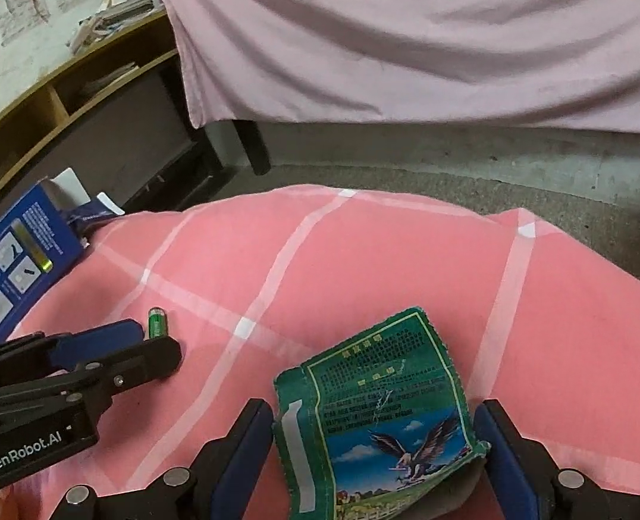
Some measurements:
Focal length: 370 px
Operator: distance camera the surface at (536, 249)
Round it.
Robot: About 13 cm
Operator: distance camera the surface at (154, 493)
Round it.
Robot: About 6 cm
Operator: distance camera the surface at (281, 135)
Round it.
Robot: About 119 cm
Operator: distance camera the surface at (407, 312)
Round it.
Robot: About 13 cm
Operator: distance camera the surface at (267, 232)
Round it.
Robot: About 20 cm
